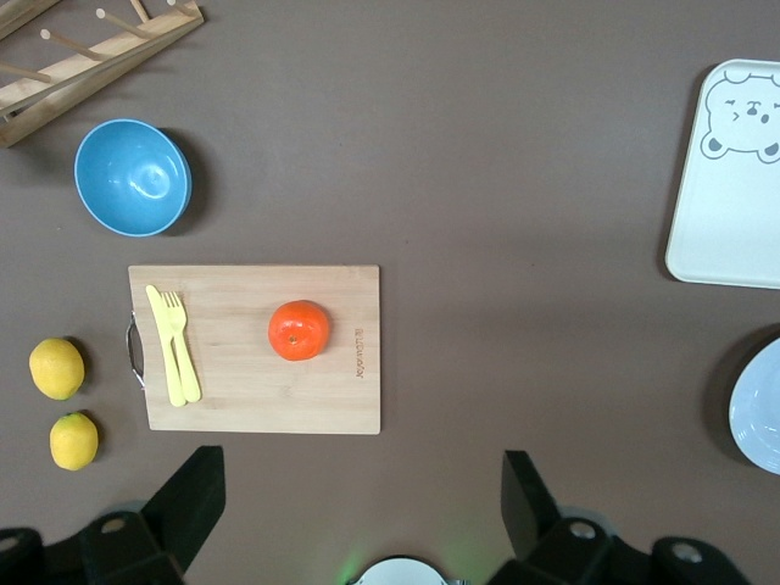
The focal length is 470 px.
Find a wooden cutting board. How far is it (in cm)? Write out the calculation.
Location: (256, 389)
Endpoints: (144, 350), (380, 350)
Size in the image = 380 - 144 = 236 px
True size ≈ 32.4 cm
Distance from the camera = focal length × true size / size in the image = 470 × 32.4 / 236 = 64.5 cm
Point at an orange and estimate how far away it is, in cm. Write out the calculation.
Location: (297, 330)
Endpoints: (267, 330), (330, 330)
Size in the image = 330 - 267 = 63 px
True size ≈ 7.8 cm
Distance from the camera = focal length × true size / size in the image = 470 × 7.8 / 63 = 58.2 cm
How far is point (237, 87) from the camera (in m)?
0.575
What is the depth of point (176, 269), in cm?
61.4
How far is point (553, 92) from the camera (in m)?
0.569
